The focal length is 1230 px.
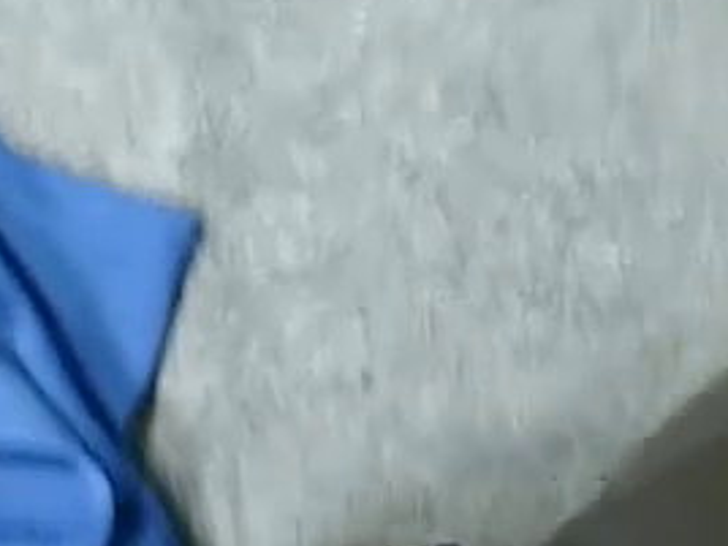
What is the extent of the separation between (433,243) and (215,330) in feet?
0.223

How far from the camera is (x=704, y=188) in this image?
344mm

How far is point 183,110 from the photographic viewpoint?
0.390m

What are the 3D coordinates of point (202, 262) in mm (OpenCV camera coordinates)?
(-47, -3, 374)

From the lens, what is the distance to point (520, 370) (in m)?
0.343

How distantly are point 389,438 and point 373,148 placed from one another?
87 mm

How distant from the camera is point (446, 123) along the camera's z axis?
36.9cm

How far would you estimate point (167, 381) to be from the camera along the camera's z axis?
0.365 meters

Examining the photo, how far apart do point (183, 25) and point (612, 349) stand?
0.548 ft

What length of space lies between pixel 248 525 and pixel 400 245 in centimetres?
9.1

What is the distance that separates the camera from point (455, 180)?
0.363m

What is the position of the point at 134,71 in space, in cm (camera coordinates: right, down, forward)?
(-6.9, -6.1, 39.7)

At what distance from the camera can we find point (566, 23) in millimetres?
370

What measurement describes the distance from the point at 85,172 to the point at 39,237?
0.030m

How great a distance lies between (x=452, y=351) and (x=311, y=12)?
0.116 meters

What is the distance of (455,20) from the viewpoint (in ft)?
1.240

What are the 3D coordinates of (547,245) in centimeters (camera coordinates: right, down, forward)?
(5.2, -0.8, 35.1)

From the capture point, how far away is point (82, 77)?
1.314 feet
